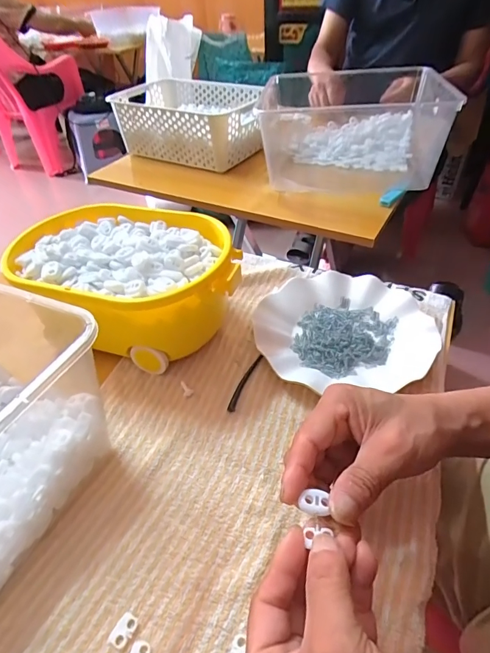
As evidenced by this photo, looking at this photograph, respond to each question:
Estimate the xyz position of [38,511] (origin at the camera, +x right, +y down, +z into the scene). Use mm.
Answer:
(-144, 130, 283)

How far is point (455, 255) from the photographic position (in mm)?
1525

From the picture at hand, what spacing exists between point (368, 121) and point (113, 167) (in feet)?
1.741

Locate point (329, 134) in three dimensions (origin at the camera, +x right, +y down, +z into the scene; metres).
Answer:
(0.172, -0.391, 0.825)

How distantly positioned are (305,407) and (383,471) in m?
0.132

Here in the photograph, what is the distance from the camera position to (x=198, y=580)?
283 millimetres

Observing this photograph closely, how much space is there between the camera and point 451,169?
64.17 inches

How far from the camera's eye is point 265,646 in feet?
0.671

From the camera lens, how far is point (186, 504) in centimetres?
32.2

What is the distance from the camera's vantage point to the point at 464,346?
1.120m

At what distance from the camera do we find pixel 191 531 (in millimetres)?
307

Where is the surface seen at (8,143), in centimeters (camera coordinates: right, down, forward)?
(-128.4, -99.6, 220.3)

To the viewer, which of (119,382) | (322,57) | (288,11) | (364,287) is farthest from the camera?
(288,11)

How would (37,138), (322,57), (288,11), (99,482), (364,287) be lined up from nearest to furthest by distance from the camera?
(99,482), (364,287), (322,57), (288,11), (37,138)

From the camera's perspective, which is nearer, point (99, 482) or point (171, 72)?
point (99, 482)

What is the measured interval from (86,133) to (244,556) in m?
2.018

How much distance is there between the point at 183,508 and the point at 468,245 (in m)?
1.535

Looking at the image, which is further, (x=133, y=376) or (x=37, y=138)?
(x=37, y=138)

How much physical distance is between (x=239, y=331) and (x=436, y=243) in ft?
4.257

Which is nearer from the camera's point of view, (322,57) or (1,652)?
(1,652)

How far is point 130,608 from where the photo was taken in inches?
10.73

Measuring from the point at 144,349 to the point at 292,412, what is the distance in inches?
6.19

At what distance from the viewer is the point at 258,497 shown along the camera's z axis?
321 mm
